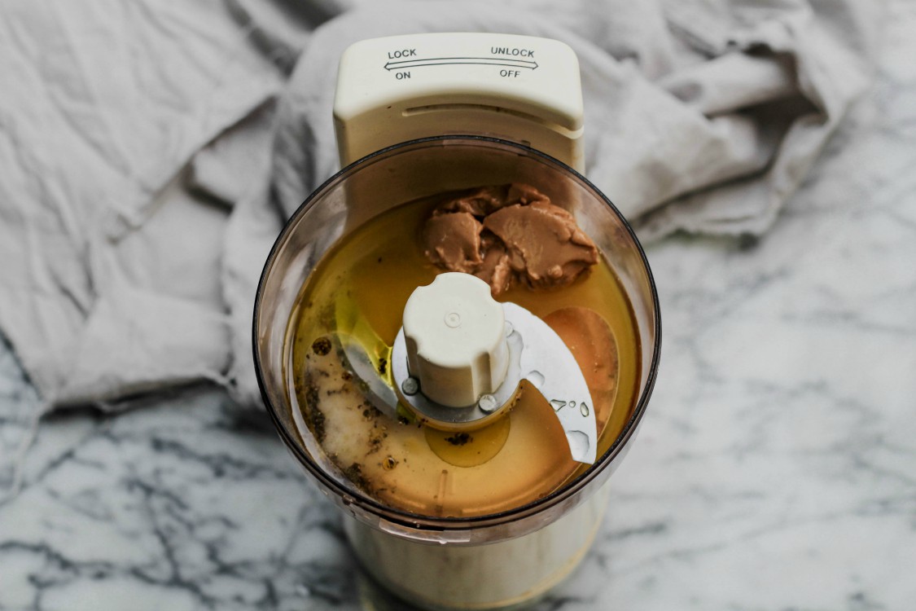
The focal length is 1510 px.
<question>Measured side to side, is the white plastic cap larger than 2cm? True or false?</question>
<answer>true</answer>
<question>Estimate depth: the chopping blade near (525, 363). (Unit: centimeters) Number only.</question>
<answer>60.3</answer>
